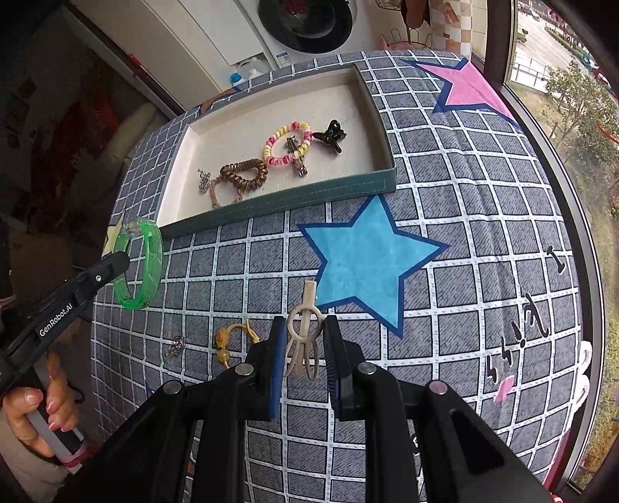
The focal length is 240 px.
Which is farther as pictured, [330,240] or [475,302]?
[330,240]

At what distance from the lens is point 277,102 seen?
303 millimetres

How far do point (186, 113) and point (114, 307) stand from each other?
0.428m

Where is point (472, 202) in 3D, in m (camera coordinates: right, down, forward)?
(0.159, -0.058, 0.176)

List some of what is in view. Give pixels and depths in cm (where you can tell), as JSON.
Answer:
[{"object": "amber bead cord", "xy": [224, 342]}, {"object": "small charm", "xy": [175, 345], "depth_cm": 24.1}, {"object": "beige hair clip", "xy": [305, 305], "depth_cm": 12.5}, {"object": "blue star", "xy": [367, 255], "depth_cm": 20.2}, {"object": "bangle", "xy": [153, 263]}]

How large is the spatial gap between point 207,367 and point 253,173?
0.228m

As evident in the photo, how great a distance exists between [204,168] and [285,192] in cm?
18.4

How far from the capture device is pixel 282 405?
0.188 m

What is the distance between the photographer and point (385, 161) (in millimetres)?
209

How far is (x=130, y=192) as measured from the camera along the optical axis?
15.72 inches

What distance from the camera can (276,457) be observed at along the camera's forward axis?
17.3 centimetres

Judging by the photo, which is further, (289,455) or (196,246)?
(196,246)

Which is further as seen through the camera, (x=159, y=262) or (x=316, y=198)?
(x=316, y=198)

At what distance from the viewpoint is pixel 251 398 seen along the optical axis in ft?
0.214

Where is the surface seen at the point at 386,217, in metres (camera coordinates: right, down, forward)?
(0.076, -0.043, 0.205)

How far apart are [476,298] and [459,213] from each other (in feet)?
0.253

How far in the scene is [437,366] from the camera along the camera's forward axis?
0.513 feet

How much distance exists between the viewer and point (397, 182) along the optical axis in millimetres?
210
